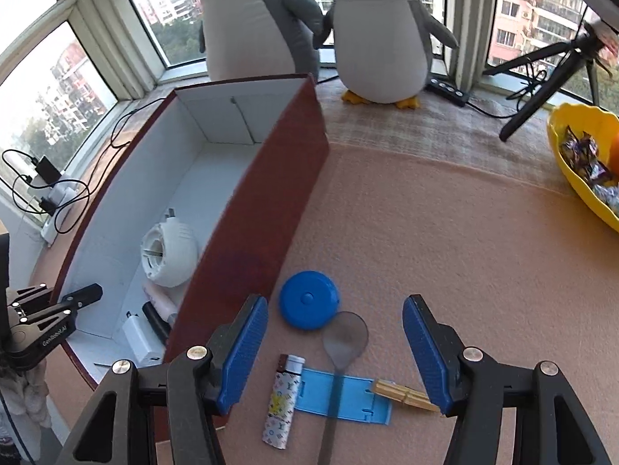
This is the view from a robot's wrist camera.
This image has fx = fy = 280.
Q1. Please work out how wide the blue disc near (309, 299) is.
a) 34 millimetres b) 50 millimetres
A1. b) 50 millimetres

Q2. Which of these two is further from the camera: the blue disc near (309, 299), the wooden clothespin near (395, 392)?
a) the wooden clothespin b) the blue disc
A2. b) the blue disc

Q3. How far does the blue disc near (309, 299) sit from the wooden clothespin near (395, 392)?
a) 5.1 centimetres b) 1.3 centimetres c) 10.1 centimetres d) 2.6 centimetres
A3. c) 10.1 centimetres

